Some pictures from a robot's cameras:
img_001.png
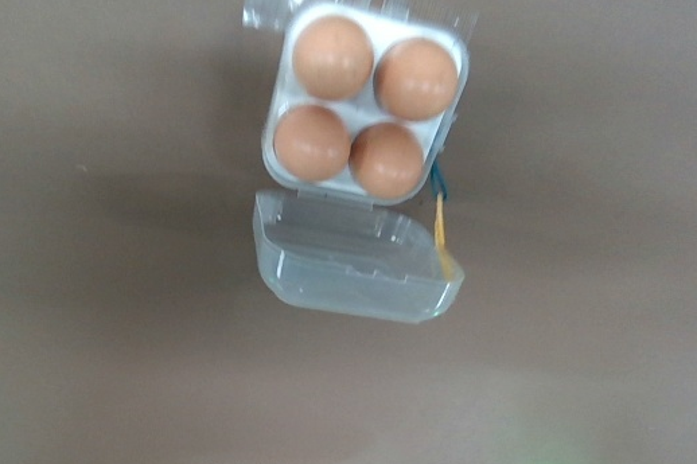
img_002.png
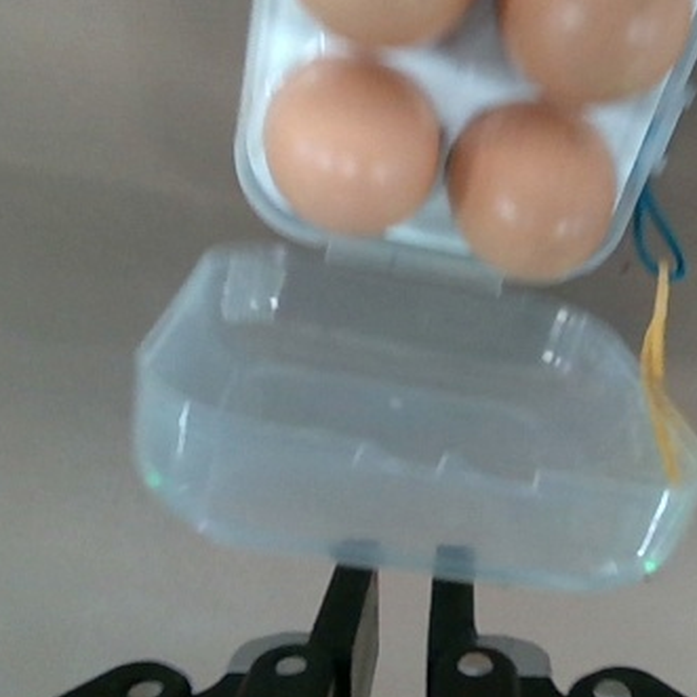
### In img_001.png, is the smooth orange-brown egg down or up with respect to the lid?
up

